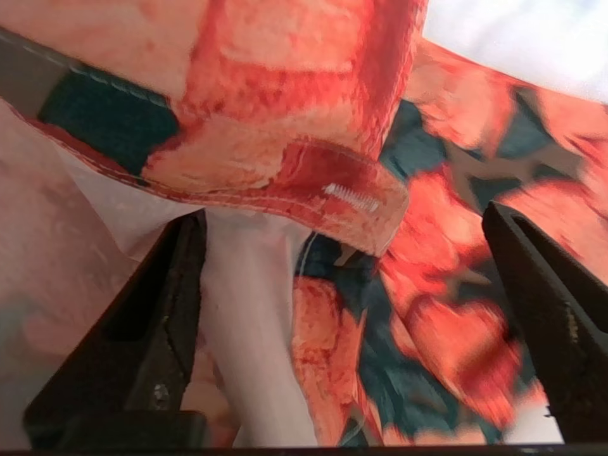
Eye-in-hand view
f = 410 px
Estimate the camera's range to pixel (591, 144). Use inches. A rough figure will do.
Roughly 7 inches
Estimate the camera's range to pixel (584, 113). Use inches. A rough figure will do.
Roughly 7 inches
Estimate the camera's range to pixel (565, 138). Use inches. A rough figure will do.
Roughly 7 inches
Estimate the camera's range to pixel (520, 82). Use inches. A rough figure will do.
Roughly 8 inches
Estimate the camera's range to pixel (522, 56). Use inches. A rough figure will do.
Roughly 8 inches
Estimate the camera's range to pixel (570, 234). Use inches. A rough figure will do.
Roughly 7 inches
